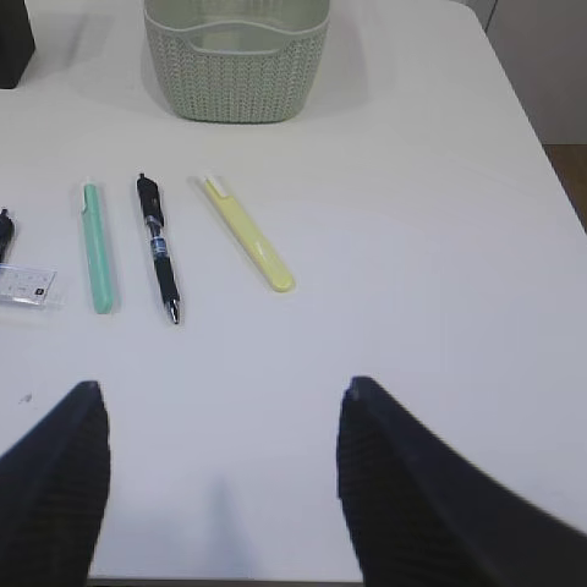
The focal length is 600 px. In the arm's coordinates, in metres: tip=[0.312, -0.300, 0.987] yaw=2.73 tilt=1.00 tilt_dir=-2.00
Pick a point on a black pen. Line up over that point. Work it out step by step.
Black pen: at (1, 229)
Spot straight below the gripper: (207, 559)
Error right in the image ≈ -0.147 m
Error up in the image ≈ 0.223 m
Image right, in the arm's axes = (cos(yaw), sin(yaw)) = (cos(2.73), sin(2.73)) = (-0.916, 0.400)
Image up, in the arm's axes = (-sin(yaw), cos(yaw)) = (-0.400, -0.916)
Move = error right * image right + error up * image up = -0.147 * (-0.916, 0.400) + 0.223 * (-0.400, -0.916) = (0.045, -0.263) m
New position = tip + move = (0.312, -0.300) + (0.045, -0.263) = (0.357, -0.563) m
Length of the move = sqrt(0.045^2 + (-0.263)^2) = 0.267 m
Lined up to begin with (within 0.02 m)? 0.267 >= 0.02, so no
